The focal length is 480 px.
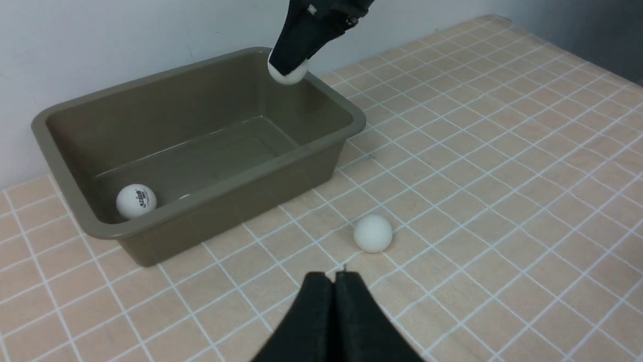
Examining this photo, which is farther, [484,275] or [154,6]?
[154,6]

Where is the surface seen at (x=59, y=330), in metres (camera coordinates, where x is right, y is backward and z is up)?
(-0.235, -0.437, -0.135)

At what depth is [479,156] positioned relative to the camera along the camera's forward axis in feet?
2.157

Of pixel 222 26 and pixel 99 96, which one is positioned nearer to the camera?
pixel 99 96

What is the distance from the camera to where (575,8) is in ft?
3.811

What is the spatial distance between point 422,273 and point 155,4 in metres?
0.420

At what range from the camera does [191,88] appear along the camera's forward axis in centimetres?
60.7

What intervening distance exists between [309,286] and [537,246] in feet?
1.621

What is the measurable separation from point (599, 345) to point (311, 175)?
32.6 cm

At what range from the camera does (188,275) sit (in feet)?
1.595

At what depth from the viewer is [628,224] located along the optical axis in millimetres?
563

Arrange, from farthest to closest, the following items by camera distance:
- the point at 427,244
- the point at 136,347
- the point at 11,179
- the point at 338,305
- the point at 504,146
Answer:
1. the point at 504,146
2. the point at 11,179
3. the point at 427,244
4. the point at 136,347
5. the point at 338,305

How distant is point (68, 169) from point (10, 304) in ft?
0.450

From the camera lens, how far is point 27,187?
0.578 meters

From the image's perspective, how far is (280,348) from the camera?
8.0 centimetres

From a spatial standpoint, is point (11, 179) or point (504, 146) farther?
point (504, 146)

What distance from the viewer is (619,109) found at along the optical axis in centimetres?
76.2

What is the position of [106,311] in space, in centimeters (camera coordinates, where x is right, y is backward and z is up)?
(-20.0, -45.2, -12.2)

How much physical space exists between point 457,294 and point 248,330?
206 millimetres

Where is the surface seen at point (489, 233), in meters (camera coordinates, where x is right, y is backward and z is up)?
(0.190, -0.546, -0.059)

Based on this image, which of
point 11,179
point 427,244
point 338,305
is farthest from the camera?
point 11,179

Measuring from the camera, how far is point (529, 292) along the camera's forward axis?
48.3 cm

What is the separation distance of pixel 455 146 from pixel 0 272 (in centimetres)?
55.8
